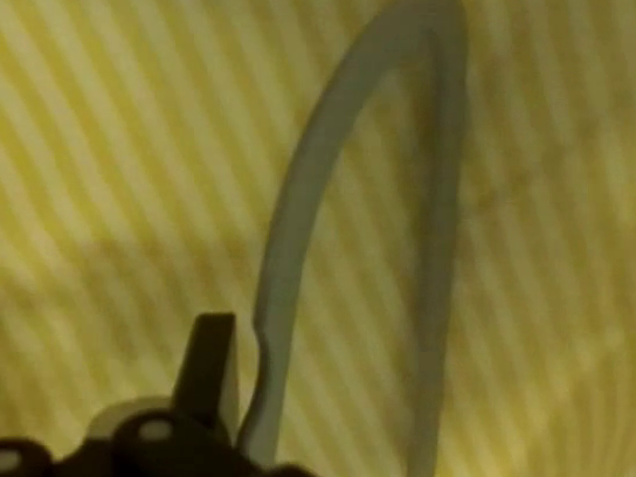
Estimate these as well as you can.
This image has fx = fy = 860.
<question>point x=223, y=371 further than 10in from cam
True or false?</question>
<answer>false</answer>
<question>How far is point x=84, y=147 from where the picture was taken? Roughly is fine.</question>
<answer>Approximately 7in.</answer>
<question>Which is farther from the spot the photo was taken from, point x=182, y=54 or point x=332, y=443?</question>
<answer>Point x=332, y=443 is deeper.</answer>
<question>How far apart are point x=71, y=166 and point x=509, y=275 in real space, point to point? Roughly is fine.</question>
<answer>About 4in.</answer>
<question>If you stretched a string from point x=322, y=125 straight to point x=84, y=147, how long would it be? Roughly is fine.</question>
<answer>Somewhere around 2in.</answer>
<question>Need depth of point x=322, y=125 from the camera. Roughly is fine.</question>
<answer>Estimated at 7in.</answer>
